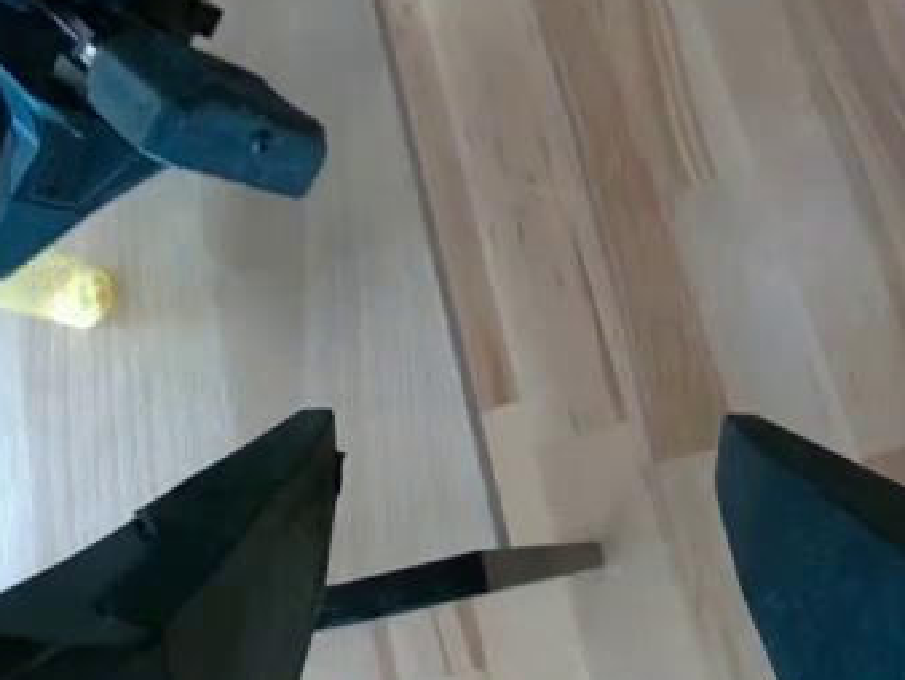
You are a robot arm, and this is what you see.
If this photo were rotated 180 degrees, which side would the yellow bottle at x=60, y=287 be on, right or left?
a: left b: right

b

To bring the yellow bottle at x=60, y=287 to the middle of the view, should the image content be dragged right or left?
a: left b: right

b

